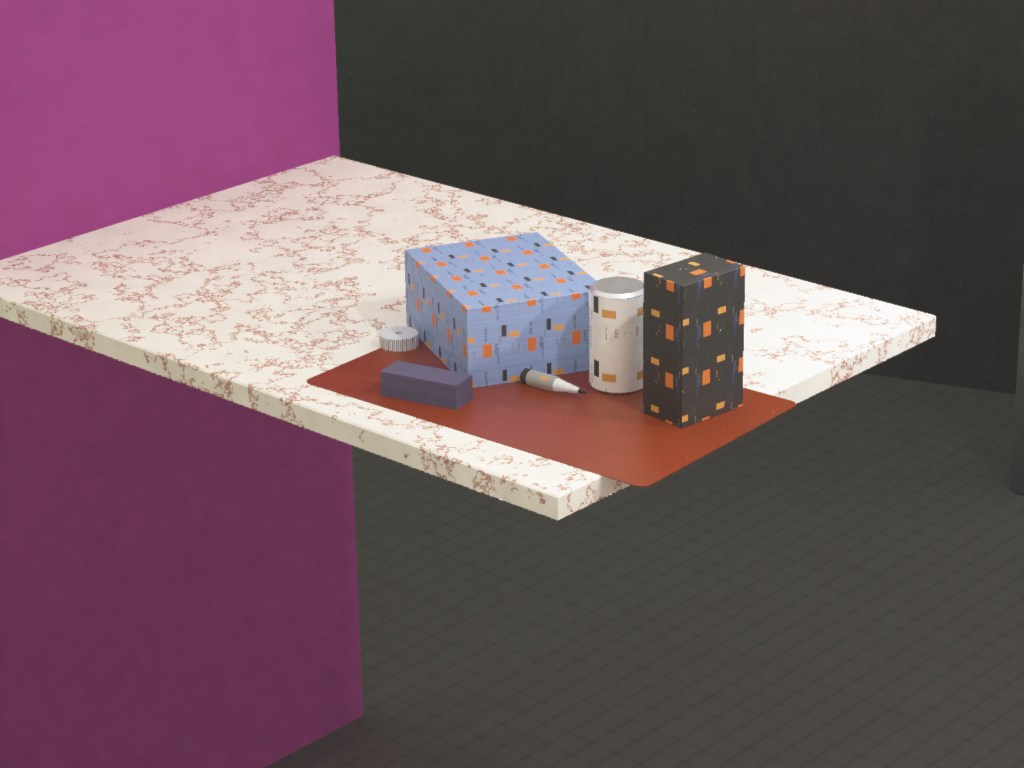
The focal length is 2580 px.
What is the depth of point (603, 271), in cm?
330.8
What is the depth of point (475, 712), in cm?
416.5
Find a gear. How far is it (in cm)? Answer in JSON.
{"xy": [399, 338], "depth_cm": 305.1}
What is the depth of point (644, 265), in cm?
332.7
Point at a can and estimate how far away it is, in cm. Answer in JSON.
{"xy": [616, 335], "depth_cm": 288.4}
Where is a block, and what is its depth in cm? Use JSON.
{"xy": [426, 385], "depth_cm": 289.0}
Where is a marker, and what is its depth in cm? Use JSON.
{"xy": [547, 382], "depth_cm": 292.1}
